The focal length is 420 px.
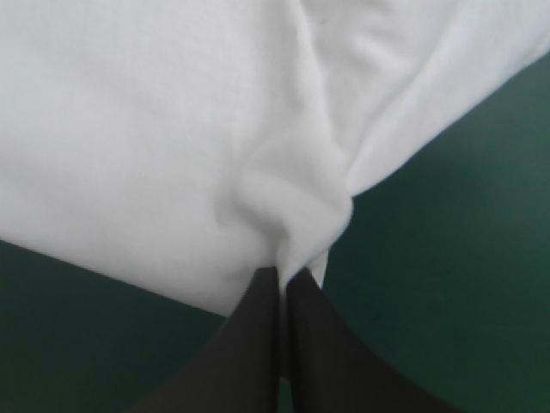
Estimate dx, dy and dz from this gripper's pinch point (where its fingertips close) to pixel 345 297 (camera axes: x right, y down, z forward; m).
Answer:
(0.026, 0.010, 0.041)

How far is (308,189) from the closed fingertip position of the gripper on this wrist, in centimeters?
3.5

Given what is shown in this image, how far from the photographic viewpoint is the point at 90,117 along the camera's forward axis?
150mm

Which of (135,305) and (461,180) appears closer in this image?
(461,180)

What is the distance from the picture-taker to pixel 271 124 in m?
0.140

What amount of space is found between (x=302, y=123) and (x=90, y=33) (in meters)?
0.078

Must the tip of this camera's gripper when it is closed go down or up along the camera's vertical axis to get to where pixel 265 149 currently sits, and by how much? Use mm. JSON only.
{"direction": "up", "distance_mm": 45}

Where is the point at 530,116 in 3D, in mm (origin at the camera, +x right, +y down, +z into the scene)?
(80, -22, 134)

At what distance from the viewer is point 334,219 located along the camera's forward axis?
0.443ft

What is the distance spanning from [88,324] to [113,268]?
4.3 centimetres

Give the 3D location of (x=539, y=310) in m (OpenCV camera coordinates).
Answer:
(0.094, 0.044, 0.152)

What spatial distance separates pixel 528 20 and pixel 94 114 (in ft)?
0.455

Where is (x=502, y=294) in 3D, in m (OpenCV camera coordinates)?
(0.081, 0.039, 0.153)

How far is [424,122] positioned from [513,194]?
41mm

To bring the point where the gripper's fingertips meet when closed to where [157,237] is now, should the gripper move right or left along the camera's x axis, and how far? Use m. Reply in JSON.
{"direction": "left", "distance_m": 0.044}

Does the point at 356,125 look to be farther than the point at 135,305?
No

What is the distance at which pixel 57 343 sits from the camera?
0.193 metres

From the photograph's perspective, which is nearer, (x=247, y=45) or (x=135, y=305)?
(x=247, y=45)

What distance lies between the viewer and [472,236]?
0.148m

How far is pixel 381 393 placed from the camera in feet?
0.206

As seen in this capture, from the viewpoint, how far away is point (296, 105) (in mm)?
136

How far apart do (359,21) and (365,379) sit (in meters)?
0.099

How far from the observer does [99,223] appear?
15.6 cm

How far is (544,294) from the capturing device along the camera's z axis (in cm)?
15.0
